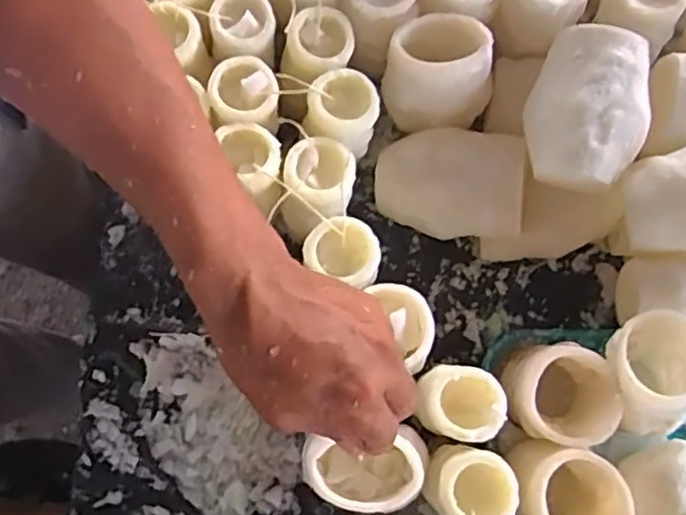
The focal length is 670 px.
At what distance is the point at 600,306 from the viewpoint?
564 millimetres

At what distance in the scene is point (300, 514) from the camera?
0.52 meters

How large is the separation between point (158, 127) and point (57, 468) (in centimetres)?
70.5

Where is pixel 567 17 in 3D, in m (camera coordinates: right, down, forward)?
(0.175, -0.187, 0.520)

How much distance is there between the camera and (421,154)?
0.52 m

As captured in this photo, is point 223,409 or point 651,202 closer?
point 651,202

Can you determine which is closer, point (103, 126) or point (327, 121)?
point (103, 126)

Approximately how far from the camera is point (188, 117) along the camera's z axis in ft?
1.11

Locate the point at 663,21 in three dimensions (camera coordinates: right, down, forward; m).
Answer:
(0.248, -0.183, 0.516)

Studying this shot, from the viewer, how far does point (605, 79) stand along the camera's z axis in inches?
19.04

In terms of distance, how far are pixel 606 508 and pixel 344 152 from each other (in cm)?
31.8

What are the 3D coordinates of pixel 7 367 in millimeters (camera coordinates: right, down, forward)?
(-406, 133, 824)

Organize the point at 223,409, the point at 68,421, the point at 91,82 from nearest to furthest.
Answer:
1. the point at 91,82
2. the point at 223,409
3. the point at 68,421

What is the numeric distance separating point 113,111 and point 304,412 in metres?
0.18

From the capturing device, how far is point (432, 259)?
0.58 m

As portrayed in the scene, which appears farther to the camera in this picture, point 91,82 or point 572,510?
point 572,510

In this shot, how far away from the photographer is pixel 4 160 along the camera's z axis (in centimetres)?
56.1

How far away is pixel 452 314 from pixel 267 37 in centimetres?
26.6

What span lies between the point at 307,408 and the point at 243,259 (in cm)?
8.2

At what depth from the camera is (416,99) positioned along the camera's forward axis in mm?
535

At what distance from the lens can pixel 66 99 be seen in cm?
32.5

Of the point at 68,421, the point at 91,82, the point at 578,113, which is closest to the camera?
the point at 91,82

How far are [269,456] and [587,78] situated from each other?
0.37 meters
